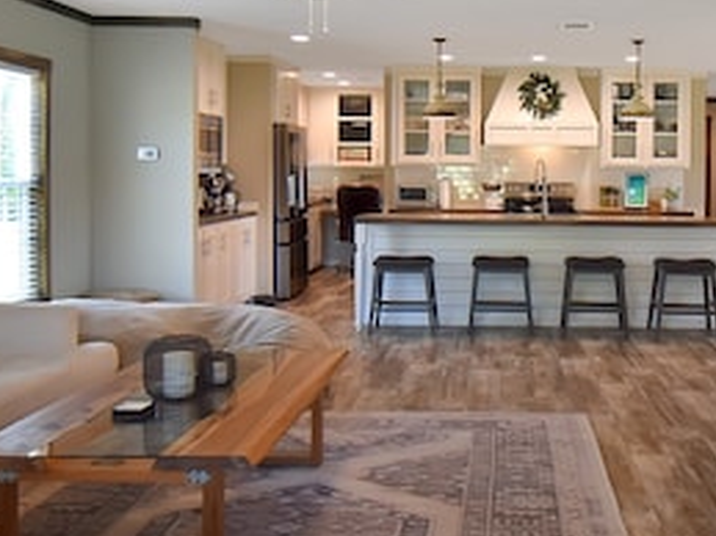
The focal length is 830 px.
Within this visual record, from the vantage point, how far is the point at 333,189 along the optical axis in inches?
465

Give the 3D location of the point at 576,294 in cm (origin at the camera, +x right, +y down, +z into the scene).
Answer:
(184, 22, 680)

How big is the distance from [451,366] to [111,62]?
3.52 meters

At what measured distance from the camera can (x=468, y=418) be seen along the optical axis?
14.5ft

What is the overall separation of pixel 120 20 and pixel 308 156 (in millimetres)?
4572

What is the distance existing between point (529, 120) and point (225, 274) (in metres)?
3.44

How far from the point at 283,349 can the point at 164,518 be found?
0.88 metres

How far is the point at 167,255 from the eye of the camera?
6.79 m

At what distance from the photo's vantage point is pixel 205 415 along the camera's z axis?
2.92 m

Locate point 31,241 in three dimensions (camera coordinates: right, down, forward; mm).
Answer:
(-2148, -204, 6185)

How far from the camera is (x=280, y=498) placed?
3.47 m

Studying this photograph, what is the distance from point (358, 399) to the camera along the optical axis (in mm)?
4884

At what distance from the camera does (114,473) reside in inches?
99.3

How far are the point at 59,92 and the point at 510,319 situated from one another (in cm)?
381

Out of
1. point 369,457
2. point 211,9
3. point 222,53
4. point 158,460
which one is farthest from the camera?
point 222,53

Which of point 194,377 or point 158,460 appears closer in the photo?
point 158,460

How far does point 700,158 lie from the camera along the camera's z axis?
854cm

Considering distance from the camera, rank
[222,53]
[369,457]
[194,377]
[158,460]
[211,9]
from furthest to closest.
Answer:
[222,53] → [211,9] → [369,457] → [194,377] → [158,460]

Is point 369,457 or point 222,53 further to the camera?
point 222,53

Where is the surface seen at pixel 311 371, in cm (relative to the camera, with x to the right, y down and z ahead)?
(-16, 41, 346)

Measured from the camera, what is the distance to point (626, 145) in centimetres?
856

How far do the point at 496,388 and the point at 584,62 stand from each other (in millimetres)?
4273

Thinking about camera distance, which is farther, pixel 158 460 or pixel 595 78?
pixel 595 78
